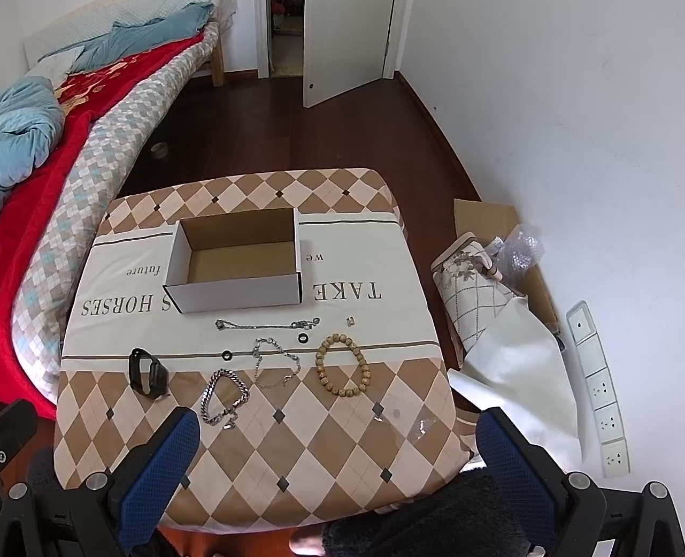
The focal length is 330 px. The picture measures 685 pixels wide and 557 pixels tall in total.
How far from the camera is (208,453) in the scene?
329 millimetres

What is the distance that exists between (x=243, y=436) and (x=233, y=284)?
186 mm

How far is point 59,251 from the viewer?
0.480 m

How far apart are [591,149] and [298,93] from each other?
1.697 m

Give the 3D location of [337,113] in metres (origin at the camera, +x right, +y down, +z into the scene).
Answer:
(-0.024, -0.914, 1.664)

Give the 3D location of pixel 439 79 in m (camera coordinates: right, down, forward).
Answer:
(0.495, -1.043, 1.434)

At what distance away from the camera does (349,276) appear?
49.0 centimetres

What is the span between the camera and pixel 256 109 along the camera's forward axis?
167.1 centimetres

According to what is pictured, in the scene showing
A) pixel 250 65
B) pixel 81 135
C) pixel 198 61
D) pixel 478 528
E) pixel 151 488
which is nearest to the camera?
pixel 151 488

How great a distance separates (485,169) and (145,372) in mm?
1260

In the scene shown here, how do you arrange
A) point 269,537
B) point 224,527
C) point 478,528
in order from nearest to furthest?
point 478,528, point 224,527, point 269,537

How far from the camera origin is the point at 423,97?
1.676m

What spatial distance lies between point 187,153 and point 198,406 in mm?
1415

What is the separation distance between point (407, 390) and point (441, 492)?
0.472 feet

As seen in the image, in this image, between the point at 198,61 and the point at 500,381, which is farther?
the point at 198,61

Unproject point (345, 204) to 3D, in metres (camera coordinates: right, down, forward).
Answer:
(0.006, -0.132, 0.579)

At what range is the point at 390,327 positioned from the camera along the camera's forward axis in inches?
17.59

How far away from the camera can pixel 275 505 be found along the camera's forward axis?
0.994 feet

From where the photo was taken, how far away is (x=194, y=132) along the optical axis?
4.991 feet

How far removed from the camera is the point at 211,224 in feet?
1.518

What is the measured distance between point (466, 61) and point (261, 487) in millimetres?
1577

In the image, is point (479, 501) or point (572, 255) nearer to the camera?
point (479, 501)

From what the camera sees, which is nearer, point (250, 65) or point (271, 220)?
point (271, 220)
